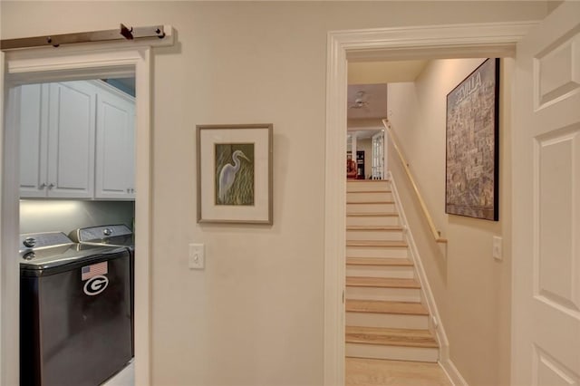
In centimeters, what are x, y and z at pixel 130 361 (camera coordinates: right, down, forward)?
(-139, 146, 247)

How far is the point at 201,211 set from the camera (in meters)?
1.37

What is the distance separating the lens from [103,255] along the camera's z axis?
220cm

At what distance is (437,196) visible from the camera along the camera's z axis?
8.62 feet

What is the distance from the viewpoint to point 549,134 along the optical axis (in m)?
1.05

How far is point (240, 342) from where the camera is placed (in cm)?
135

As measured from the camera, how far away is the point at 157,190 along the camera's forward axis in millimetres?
1396

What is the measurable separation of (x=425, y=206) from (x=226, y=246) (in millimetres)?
2291

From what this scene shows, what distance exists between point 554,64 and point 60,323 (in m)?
2.94

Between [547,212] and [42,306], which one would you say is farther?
[42,306]

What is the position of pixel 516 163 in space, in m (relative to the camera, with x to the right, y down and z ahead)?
(1.00, -0.13, 1.25)

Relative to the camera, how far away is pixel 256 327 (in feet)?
4.42

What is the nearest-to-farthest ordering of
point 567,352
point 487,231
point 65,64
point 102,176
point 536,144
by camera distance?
point 567,352, point 536,144, point 65,64, point 487,231, point 102,176

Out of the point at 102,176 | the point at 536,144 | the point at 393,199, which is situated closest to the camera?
the point at 536,144

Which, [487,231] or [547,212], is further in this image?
[487,231]

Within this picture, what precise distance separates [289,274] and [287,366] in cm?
43

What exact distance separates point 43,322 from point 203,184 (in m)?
1.47

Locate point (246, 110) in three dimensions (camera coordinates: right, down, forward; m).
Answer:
(-0.21, -0.39, 1.36)

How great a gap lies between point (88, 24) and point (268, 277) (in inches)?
61.0

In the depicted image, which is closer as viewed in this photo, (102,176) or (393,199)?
(102,176)

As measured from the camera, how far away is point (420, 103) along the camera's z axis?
3.07m

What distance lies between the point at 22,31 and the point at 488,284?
9.69 feet

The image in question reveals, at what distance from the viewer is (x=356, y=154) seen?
29.1ft
